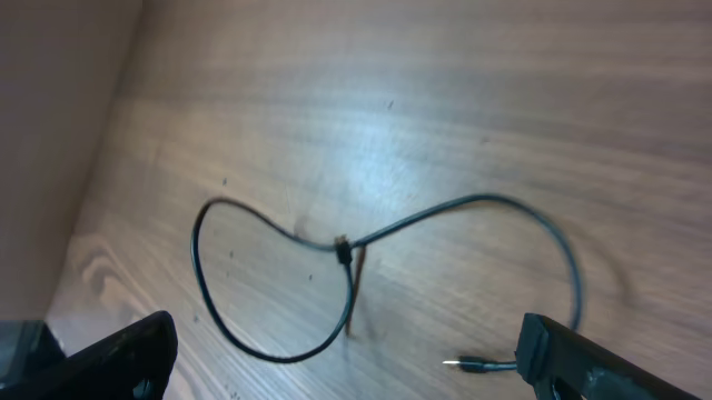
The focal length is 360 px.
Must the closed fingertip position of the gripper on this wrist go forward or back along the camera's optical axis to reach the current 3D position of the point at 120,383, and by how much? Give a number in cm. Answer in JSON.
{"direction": "back", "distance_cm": 2.1}

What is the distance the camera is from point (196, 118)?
1.838 ft

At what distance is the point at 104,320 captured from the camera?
0.628 meters

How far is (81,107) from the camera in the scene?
724mm

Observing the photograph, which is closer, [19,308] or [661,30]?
[661,30]

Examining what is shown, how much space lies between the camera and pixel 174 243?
540mm

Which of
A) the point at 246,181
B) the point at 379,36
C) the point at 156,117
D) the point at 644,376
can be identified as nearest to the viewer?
the point at 644,376

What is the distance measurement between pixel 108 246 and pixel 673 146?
0.797 m

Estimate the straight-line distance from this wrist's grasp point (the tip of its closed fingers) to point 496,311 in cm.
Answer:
22.1

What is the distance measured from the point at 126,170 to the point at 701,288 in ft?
2.577

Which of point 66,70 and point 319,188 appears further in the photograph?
point 66,70

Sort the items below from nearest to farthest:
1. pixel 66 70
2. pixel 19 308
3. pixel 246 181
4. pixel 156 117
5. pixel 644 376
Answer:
1. pixel 644 376
2. pixel 246 181
3. pixel 156 117
4. pixel 66 70
5. pixel 19 308

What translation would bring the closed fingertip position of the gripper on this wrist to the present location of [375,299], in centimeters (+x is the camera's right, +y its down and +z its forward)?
(2.2, 5.9, 24.3)

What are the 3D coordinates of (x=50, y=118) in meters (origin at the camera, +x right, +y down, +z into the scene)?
(-0.585, -0.157, 0.692)

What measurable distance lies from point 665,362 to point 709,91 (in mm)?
173

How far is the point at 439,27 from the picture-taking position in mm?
345

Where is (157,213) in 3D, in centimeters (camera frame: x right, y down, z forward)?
(-31.5, 2.4, 58.0)

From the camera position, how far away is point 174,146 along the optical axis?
584 mm

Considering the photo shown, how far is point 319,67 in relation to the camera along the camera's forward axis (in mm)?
427

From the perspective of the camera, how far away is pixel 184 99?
59.1 cm

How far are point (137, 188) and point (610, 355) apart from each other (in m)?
0.710

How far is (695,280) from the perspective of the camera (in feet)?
0.717

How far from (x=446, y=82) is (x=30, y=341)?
2.569m

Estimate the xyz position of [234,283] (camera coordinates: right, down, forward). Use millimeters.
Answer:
(-148, 106, 451)

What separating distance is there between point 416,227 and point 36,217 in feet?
2.608

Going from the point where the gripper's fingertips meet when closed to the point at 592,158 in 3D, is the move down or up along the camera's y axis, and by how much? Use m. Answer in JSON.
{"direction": "up", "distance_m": 0.064}
